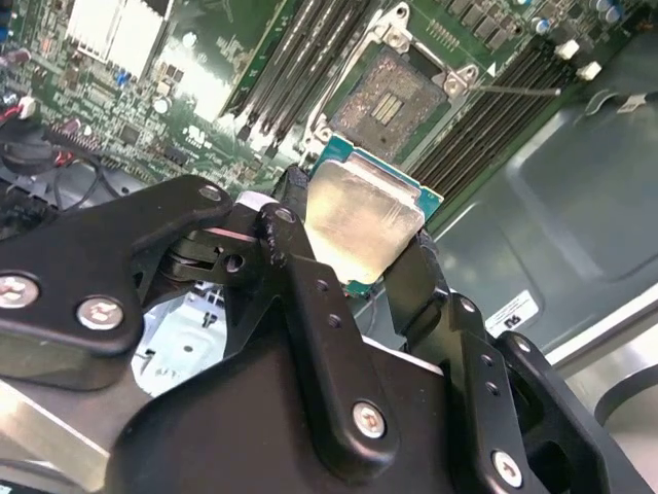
Input: Report the depth value at the surface at [618, 345]. Use m.
Output: 0.168 m.
Input: Estimate the true distance between the surface at [447, 189] and the surface at [547, 439]. Use m.
Output: 0.221 m.
Input: What distance separates the surface at [628, 277] from the camera, in m?
Output: 0.171 m.
